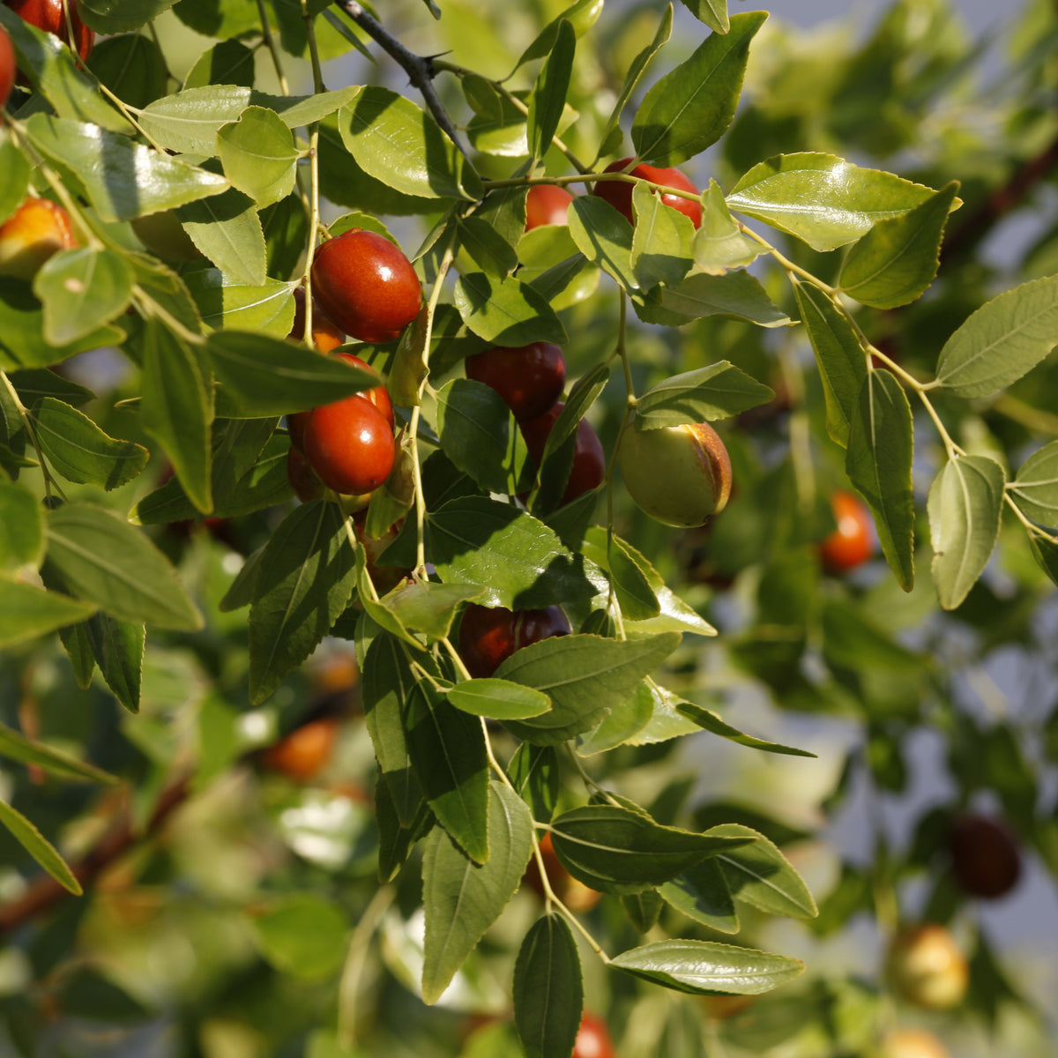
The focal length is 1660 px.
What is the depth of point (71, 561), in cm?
27.9
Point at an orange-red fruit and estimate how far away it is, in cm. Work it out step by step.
Pixel: (366, 285)
Opposite edges: (328, 239), (403, 329)
Apparent span = √((403 − 328)² + (329 − 239)²) = 117 px
Physical span ≈ 2.4 cm
Distance from the camera = focal length × physical span / apparent span = 1660 × 2.4 / 117 = 34.1 cm
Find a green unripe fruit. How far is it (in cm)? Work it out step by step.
Pixel: (676, 472)
Opposite edges: (620, 446), (728, 496)
Apparent span = √((728 − 620)² + (496 − 446)²) = 119 px
Physical span ≈ 2.6 cm
Distance from the camera = focal length × physical span / apparent span = 1660 × 2.6 / 119 = 36.3 cm
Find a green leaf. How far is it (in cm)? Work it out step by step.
Pixel: (885, 467)
Opposite edges: (873, 372), (905, 591)
Apparent span = √((905 − 873)² + (591 − 372)²) = 221 px
Physical span ≈ 4.3 cm
Distance from the camera = focal length × physical span / apparent span = 1660 × 4.3 / 221 = 32.3 cm
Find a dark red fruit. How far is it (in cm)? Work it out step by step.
Pixel: (503, 634)
Opposite edges: (459, 647), (565, 614)
Apparent span = √((565 − 459)² + (647 − 614)²) = 111 px
Physical span ≈ 2.3 cm
Distance from the camera = focal length × physical span / apparent span = 1660 × 2.3 / 111 = 34.4 cm
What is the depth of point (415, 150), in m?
0.346
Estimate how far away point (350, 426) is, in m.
0.317
